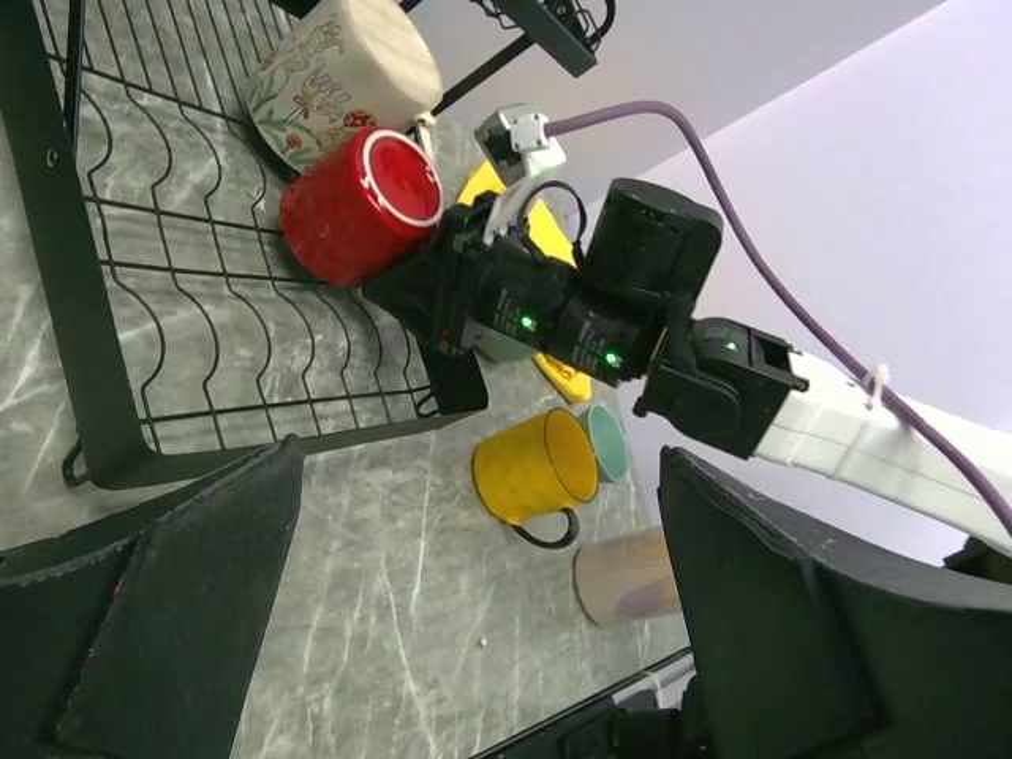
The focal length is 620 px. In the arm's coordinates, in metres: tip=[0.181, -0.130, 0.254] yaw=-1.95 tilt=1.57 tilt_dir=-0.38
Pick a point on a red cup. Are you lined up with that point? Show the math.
Red cup: at (367, 204)
Spot straight below the gripper: (25, 632)
Gap right in the picture ≈ 0.036 m
Gap up in the picture ≈ 0.255 m
Picture right, in the arm's axes = (cos(yaw), sin(yaw)) = (cos(-1.95), sin(-1.95)) = (-0.370, -0.929)
Picture up, in the arm's axes = (-sin(yaw), cos(yaw)) = (0.929, -0.370)
Move = gap right * picture right + gap up * picture up = 0.036 * (-0.370, -0.929) + 0.255 * (0.929, -0.370) = (0.224, -0.128) m
Target = tip + move = (0.181, -0.130) + (0.224, -0.128) = (0.405, -0.258) m
Distance to move = sqrt(0.224^2 + (-0.128)^2) = 0.258 m
Lined up (within 0.02 m)? 0.258 >= 0.02, so no
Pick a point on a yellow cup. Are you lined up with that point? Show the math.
Yellow cup: at (535, 467)
Spot straight below the gripper: (25, 632)
Gap right in the picture ≈ 0.280 m
Gap up in the picture ≈ 0.196 m
Picture right, in the arm's axes = (cos(yaw), sin(yaw)) = (cos(-1.95), sin(-1.95)) = (-0.370, -0.929)
Picture up, in the arm's axes = (-sin(yaw), cos(yaw)) = (0.929, -0.370)
Move = gap right * picture right + gap up * picture up = 0.280 * (-0.370, -0.929) + 0.196 * (0.929, -0.370) = (0.078, -0.333) m
Target = tip + move = (0.181, -0.130) + (0.078, -0.333) = (0.259, -0.463) m
Distance to move = sqrt(0.078^2 + (-0.333)^2) = 0.342 m
Lined up (within 0.02 m)? 0.342 >= 0.02, so no
